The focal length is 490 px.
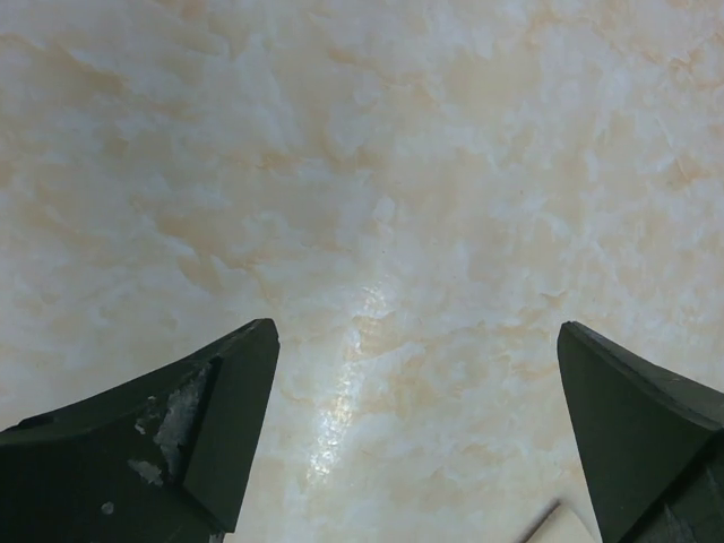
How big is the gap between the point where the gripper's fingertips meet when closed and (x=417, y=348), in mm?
185

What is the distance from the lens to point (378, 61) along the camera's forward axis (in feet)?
0.964

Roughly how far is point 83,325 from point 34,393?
0.039m

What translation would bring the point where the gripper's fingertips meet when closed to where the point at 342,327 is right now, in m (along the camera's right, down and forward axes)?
(-0.028, 0.015, 0.159)

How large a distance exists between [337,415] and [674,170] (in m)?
0.352

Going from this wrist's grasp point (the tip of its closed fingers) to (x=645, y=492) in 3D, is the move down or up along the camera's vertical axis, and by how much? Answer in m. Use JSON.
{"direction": "down", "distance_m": 0.023}

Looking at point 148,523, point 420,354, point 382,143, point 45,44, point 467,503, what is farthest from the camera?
point 467,503

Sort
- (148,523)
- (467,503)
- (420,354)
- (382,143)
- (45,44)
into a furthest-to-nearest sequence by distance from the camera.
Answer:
(467,503) → (420,354) → (382,143) → (45,44) → (148,523)

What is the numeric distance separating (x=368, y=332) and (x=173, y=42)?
192 millimetres

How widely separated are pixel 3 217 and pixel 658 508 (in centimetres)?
27.7

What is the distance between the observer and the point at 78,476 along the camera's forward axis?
0.067m

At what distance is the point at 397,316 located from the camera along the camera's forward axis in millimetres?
320

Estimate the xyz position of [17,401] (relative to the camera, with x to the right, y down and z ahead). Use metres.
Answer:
(-0.165, 0.062, 0.252)

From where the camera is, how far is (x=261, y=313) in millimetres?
289

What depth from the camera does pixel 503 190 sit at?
1.111 ft

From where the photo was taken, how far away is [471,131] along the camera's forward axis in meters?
0.323

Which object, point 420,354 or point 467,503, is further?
point 467,503

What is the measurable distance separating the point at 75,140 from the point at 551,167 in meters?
0.296

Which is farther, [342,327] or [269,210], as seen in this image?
[342,327]

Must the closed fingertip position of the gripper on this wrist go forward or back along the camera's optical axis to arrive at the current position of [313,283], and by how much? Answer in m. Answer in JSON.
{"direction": "forward", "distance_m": 0.149}

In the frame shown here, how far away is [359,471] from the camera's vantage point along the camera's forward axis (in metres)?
0.324

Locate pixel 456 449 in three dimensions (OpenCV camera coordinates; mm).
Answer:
(69, 130, 352)

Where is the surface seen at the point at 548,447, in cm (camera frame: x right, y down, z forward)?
(15.2, 14.4, 38.5)

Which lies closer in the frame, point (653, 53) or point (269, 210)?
point (269, 210)

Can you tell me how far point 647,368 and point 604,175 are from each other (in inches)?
12.59

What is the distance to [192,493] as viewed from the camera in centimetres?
9.9

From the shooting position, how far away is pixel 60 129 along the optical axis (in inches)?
9.61
